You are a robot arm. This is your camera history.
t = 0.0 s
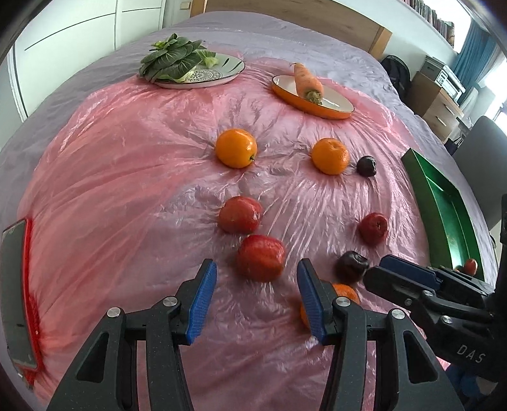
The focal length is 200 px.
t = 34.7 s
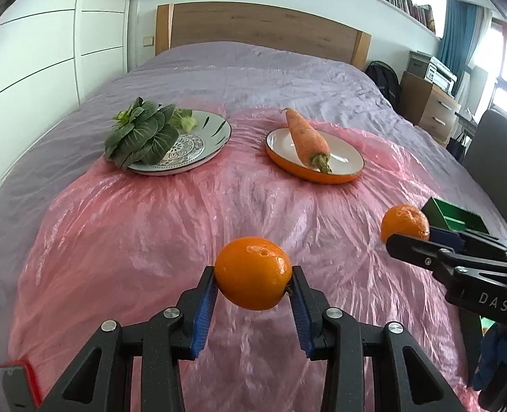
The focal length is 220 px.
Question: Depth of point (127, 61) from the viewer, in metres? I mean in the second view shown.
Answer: 1.186

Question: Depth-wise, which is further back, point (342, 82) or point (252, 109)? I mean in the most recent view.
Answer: point (342, 82)

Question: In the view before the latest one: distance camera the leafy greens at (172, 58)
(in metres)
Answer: 0.233

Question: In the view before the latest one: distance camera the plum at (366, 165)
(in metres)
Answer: 0.212

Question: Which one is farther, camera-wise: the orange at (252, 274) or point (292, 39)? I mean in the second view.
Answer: point (292, 39)

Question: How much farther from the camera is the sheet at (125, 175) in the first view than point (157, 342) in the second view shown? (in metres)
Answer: 0.088

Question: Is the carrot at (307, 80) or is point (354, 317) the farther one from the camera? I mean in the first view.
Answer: carrot at (307, 80)

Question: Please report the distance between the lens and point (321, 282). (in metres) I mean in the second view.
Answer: 0.182

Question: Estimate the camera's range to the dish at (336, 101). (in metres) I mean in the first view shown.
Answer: 0.347

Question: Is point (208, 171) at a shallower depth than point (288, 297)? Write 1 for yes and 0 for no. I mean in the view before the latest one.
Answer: 0

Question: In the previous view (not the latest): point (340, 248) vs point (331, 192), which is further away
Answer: point (331, 192)

